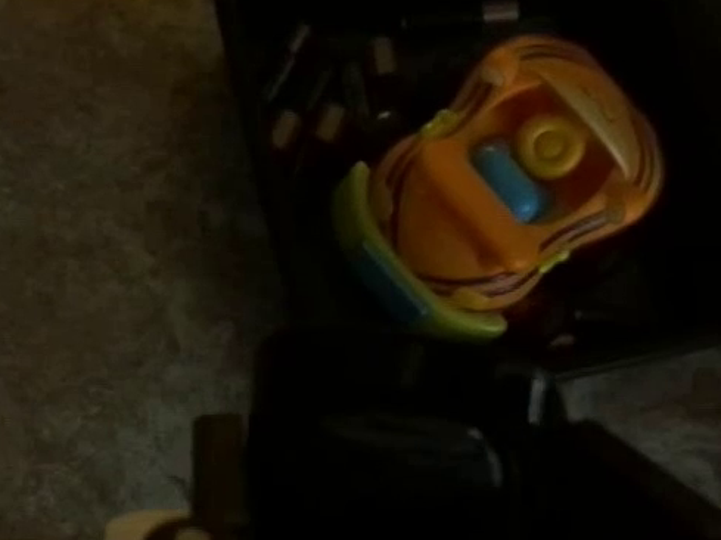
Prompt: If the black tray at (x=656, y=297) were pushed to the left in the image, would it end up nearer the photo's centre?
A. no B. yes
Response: B.

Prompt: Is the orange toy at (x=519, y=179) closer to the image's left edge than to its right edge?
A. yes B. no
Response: B.

